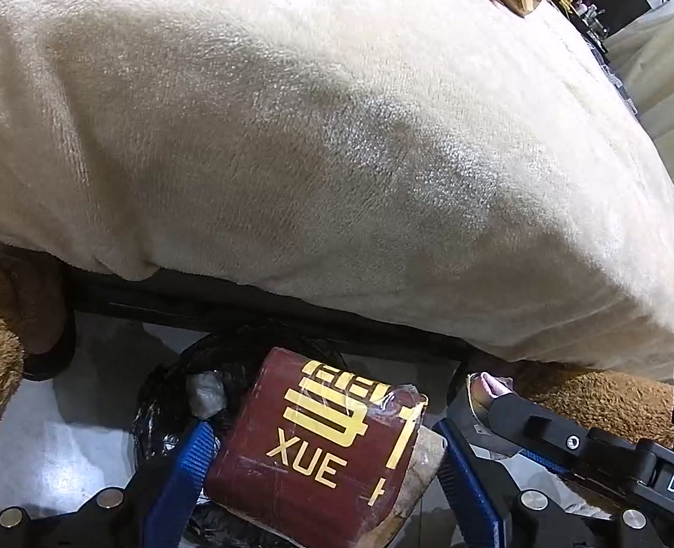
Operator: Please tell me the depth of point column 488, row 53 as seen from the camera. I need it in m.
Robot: About 0.143 m
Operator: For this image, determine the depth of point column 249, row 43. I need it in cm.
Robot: About 8.9 cm
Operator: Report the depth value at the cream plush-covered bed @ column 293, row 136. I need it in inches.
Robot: About 4.4 in
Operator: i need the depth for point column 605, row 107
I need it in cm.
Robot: About 27.3 cm
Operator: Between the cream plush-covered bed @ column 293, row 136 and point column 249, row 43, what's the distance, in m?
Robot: About 0.034 m
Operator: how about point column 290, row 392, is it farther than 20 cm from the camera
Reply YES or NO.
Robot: NO
